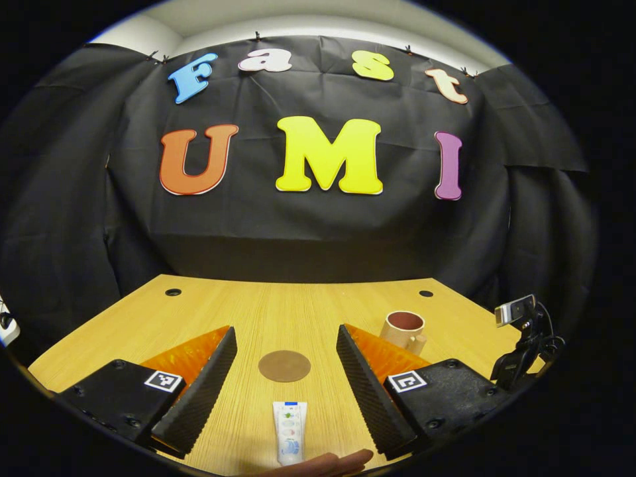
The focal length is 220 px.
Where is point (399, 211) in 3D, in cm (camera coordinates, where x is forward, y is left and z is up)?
(66.6, -27.5, 10.4)

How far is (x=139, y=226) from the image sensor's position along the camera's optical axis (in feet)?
1.706

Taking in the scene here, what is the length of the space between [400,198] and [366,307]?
0.407m

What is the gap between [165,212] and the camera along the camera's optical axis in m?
0.552

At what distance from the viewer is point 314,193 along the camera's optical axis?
62.9cm

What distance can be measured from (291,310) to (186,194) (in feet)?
1.663

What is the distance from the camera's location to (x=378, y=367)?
8.9 centimetres

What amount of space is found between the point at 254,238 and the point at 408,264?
54.1 centimetres

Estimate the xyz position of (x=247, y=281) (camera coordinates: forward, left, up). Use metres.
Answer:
(0.639, 0.224, -0.157)

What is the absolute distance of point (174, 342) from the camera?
290 mm

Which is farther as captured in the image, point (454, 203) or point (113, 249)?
point (454, 203)

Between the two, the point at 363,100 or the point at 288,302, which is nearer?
the point at 288,302

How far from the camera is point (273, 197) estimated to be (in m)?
0.613

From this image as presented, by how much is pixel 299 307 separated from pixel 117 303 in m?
0.503

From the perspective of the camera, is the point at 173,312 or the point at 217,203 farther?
the point at 217,203

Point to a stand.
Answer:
(527, 328)

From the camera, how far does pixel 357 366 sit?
9.5cm

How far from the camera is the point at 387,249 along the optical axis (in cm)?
69.2
